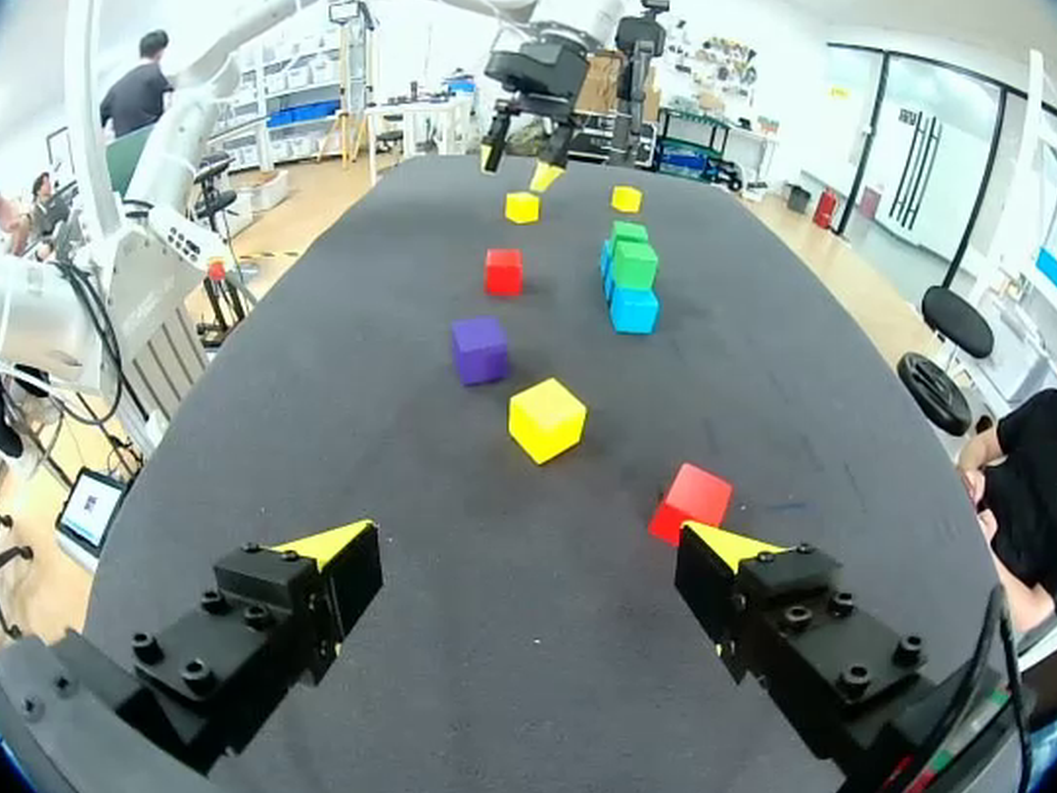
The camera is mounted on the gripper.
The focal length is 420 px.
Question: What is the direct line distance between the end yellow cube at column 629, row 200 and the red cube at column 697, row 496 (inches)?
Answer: 19.0 inches.

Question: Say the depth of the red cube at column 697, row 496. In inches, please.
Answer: 7.3 inches.

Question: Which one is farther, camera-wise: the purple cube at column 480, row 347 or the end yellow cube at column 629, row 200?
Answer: The end yellow cube.

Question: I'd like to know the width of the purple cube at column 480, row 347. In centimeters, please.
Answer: 3.2 centimeters.

